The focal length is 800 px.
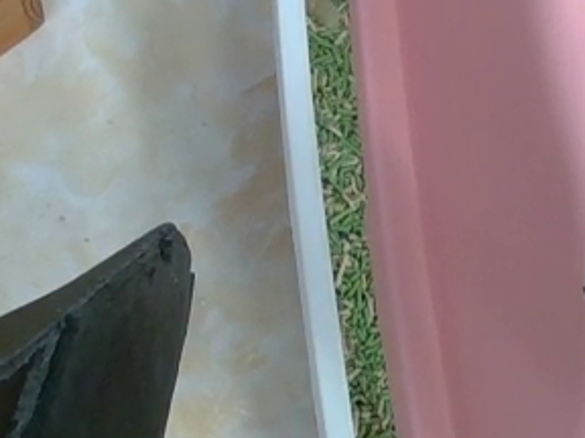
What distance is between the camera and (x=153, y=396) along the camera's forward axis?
131mm

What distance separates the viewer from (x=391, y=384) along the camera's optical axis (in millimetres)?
205

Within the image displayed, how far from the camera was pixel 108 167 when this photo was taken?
0.948ft

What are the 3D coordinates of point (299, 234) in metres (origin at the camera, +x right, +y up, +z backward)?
(0.002, -0.004, -0.221)

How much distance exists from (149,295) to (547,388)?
9.7 cm

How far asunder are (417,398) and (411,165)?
0.060 meters

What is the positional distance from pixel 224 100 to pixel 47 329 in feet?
0.681

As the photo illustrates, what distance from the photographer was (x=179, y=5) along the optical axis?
11.77 inches

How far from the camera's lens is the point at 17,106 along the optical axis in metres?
0.284

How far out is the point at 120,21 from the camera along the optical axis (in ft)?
0.965

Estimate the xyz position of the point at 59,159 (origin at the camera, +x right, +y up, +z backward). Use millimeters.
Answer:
(-80, 21, -286)

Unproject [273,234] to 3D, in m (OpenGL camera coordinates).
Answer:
(-0.006, -0.005, -0.299)

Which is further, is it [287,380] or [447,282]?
[287,380]

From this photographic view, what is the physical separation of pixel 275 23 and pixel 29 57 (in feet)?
0.348

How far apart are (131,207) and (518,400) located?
158 millimetres

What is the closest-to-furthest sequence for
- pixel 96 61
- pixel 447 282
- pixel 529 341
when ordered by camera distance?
pixel 529 341 < pixel 447 282 < pixel 96 61

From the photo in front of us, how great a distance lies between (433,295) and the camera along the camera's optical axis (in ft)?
0.672

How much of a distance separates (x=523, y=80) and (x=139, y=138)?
15.8cm

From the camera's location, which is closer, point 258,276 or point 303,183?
point 303,183

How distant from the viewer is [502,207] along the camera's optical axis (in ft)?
0.606

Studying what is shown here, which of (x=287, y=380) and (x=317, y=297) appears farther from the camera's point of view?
(x=287, y=380)

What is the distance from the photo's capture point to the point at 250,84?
30.2 centimetres

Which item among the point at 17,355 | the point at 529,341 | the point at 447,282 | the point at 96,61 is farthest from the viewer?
the point at 96,61
